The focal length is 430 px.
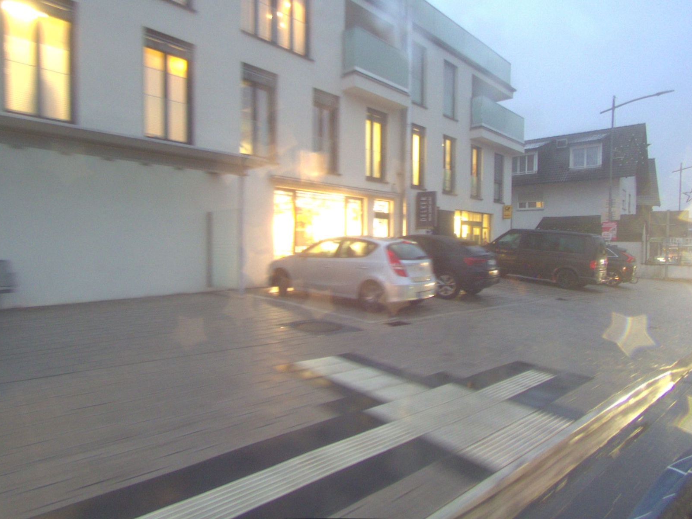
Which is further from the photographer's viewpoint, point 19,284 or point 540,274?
point 540,274

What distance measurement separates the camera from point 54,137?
692 centimetres

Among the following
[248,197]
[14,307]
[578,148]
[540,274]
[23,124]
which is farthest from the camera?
[578,148]

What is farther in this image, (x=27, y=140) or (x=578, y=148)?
(x=578, y=148)

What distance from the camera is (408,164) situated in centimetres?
1574

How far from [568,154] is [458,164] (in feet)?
61.2

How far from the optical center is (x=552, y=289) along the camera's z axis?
45.6 ft

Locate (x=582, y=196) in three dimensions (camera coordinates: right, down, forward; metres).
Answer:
(16.79, -4.30, 30.89)

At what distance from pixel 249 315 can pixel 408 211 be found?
9.61 m

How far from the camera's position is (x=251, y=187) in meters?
11.4

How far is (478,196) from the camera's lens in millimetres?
21081

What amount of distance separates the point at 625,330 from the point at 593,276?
7.28m

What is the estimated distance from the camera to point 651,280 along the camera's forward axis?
75.6 feet

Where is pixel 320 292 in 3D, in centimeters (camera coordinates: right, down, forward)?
(-57, 69, 943)

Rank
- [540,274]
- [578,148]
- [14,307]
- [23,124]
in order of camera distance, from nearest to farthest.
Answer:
1. [23,124]
2. [14,307]
3. [540,274]
4. [578,148]

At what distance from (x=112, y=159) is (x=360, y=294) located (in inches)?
232

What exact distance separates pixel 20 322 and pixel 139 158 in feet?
10.7

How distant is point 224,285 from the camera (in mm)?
10829

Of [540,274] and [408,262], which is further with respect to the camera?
[540,274]

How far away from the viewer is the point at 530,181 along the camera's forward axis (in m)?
32.2

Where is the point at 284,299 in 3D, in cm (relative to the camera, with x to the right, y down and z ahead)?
(-135, 83, 939)

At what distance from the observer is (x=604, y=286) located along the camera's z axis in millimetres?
16135

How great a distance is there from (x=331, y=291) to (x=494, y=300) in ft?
13.8
